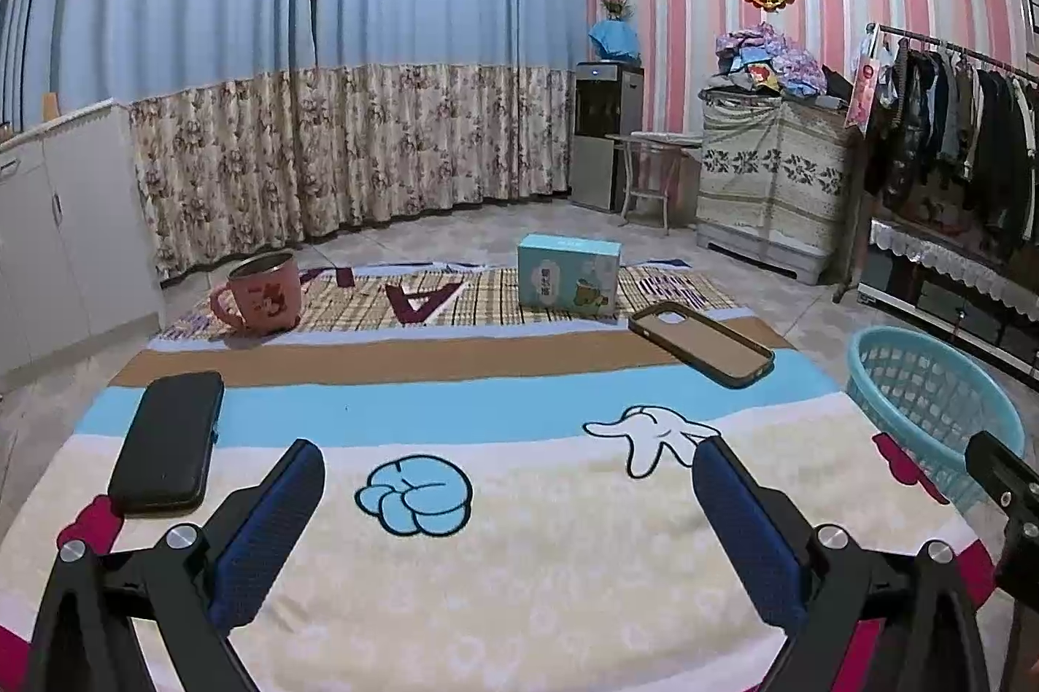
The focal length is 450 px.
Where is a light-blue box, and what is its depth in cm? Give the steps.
Position in the image: (568, 275)
Endpoints: (516, 272), (618, 282)
Apparent span = sqrt((618 - 516)^2 + (282 - 272)^2) = 102 px
Real span: about 11.1 cm
Distance from the camera = focal length * real span / apparent span = 450 * 11.1 / 102 = 49.0 cm
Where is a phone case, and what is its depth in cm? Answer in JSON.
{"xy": [701, 340], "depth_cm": 42.0}
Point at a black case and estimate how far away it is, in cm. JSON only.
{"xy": [168, 441], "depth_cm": 25.6}
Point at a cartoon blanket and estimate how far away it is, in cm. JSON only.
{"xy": [506, 554], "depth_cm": 21.8}
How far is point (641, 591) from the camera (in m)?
0.191
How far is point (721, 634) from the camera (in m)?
0.160
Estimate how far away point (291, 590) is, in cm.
18.4
